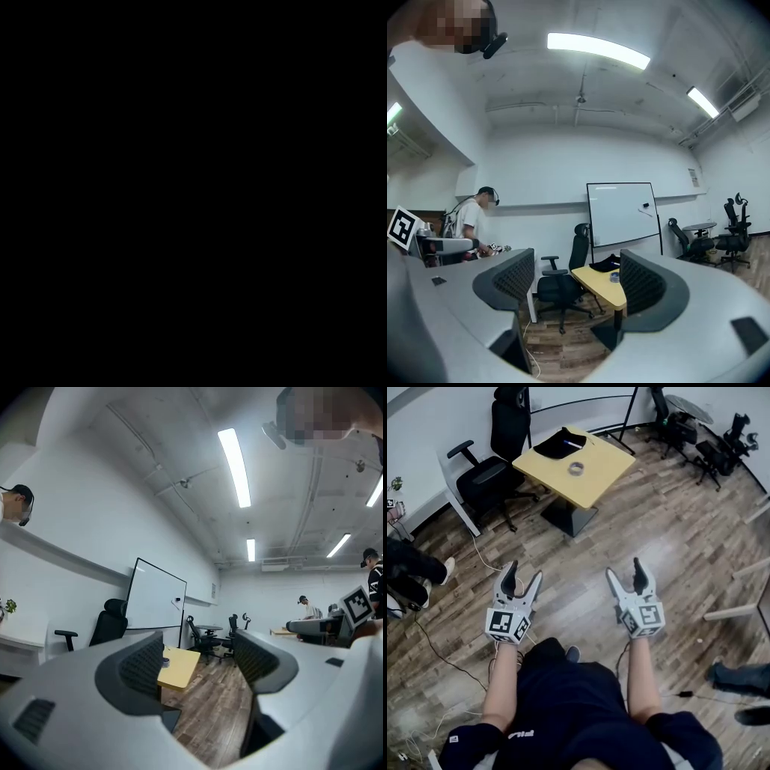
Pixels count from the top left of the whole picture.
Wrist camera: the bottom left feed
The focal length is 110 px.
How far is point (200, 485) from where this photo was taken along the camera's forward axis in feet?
5.38

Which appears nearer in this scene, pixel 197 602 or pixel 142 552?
pixel 142 552

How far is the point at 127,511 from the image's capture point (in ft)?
4.24

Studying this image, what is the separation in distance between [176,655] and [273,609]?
3899mm

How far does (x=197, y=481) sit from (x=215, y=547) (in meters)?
1.77

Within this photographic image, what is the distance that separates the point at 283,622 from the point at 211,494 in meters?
4.36

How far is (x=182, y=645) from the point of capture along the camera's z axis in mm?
2415

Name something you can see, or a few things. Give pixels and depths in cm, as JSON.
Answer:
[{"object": "tape", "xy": [166, 663], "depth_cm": 66.2}]

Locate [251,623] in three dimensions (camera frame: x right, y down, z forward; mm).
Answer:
(2104, 1632, 3538)

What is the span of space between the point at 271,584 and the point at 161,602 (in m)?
3.93

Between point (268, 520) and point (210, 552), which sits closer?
point (268, 520)

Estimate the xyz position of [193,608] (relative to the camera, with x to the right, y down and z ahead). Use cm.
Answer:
(4.4, 78.2, 283.7)

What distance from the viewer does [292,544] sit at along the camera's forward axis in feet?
8.52

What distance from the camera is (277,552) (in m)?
3.18

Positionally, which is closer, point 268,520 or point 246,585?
point 268,520

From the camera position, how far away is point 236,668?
69.31 inches

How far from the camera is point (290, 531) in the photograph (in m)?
2.20

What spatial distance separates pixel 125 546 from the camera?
4.275 ft
